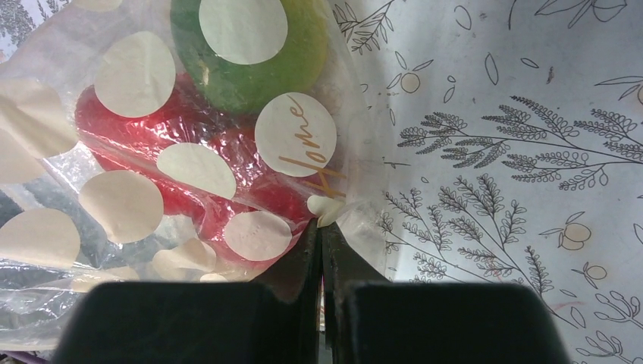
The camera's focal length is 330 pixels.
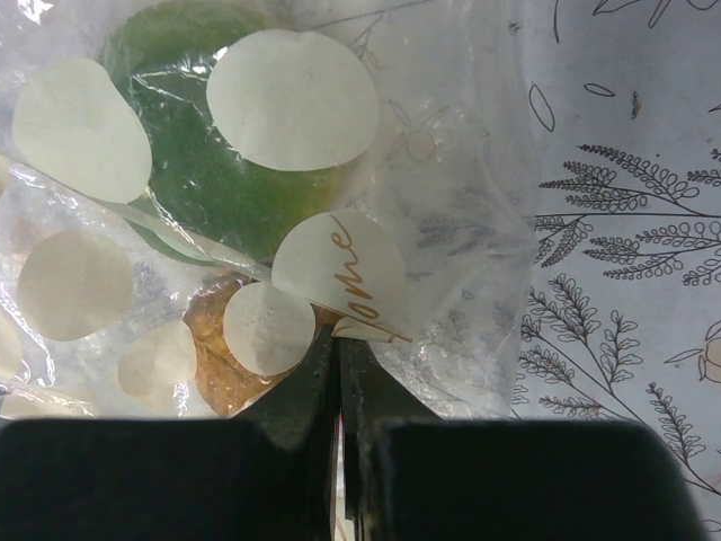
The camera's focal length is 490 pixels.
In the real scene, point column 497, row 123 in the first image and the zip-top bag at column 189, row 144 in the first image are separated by 12.9 centimeters, point to point.
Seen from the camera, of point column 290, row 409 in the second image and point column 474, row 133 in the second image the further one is point column 474, row 133 in the second image.
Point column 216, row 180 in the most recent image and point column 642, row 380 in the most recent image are 13.0 centimeters apart.
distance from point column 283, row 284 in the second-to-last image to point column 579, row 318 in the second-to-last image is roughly 15.6 centimeters
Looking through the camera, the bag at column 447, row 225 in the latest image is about 14.9 centimeters away.
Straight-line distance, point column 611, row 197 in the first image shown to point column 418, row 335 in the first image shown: 14.8 centimeters.
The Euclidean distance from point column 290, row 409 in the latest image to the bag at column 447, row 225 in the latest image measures 8.5 centimeters.
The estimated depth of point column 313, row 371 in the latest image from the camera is 10.3 centimeters.
